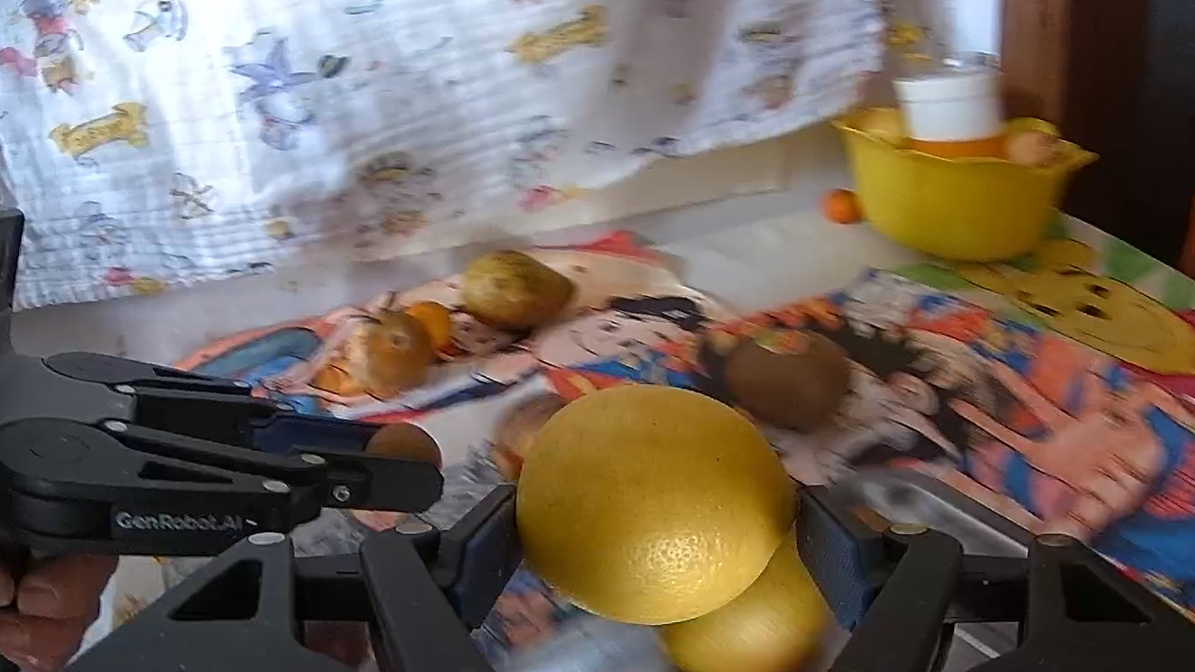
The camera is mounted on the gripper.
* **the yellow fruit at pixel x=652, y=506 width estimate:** 51 mm
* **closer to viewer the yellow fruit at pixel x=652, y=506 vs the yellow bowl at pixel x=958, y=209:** the yellow fruit
